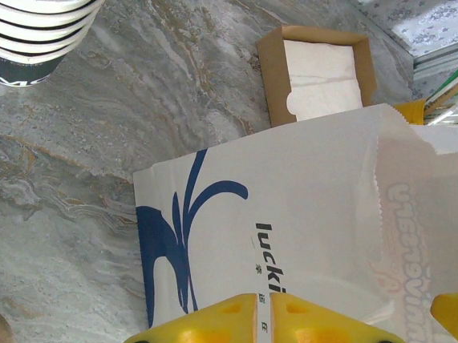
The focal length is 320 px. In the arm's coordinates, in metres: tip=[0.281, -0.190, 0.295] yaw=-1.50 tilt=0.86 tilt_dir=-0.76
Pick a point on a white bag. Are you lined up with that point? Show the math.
White bag: at (279, 208)
Where the gripper would land if lowered straight down: (80, 249)
Gap right in the image ≈ 0.045 m
Gap up in the image ≈ 0.032 m
Image right, in the arm's axes = (cos(yaw), sin(yaw)) = (cos(-1.50), sin(-1.50)) = (0.071, -0.997)
Image up, in the arm's axes = (-sin(yaw), cos(yaw)) = (0.997, 0.071)
Move = gap right × image right + gap up × image up = 0.045 × (0.071, -0.997) + 0.032 × (0.997, 0.071) = (0.035, -0.043) m
Goal = tip + move = (0.281, -0.190) + (0.035, -0.043) = (0.316, -0.233) m
Distance to move = √(0.035² + (-0.043)²) = 0.055 m
Lined up (within 0.02 m)? 0.055 ≥ 0.02, so no
